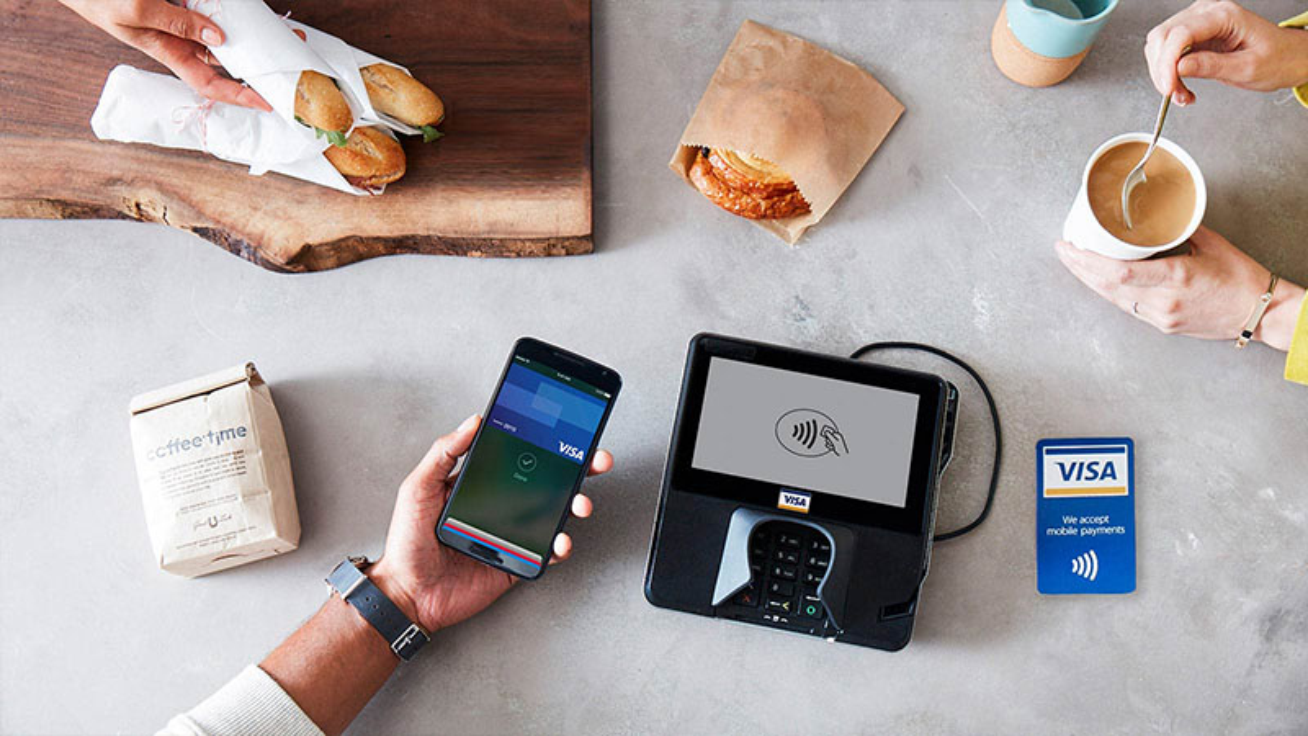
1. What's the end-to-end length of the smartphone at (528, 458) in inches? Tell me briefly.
Roughly 5.5in.
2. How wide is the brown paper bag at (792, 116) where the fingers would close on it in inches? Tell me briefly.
4.7in, roughly.
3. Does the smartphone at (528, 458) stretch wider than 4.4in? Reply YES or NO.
NO
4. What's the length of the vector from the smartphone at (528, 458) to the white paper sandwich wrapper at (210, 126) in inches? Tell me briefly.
approx 11.6in
